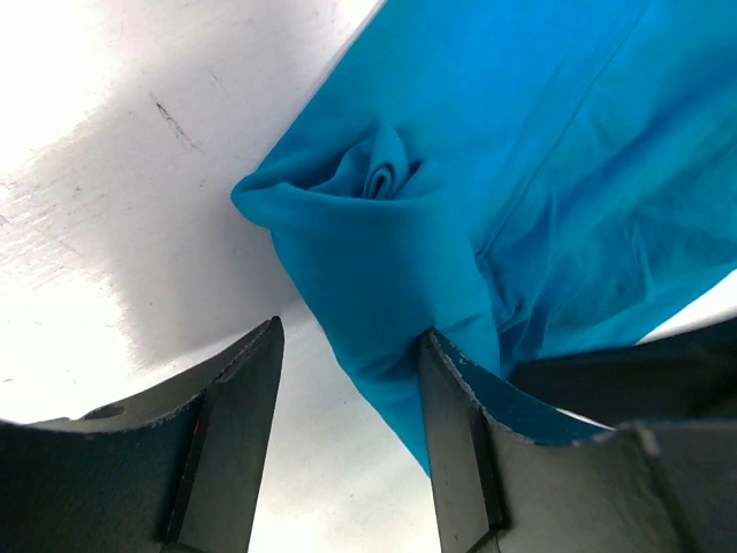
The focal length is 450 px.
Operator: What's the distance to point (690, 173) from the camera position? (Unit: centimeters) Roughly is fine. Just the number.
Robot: 20
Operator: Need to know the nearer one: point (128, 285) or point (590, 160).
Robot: point (128, 285)
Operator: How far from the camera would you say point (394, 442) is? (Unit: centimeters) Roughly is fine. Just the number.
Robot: 22
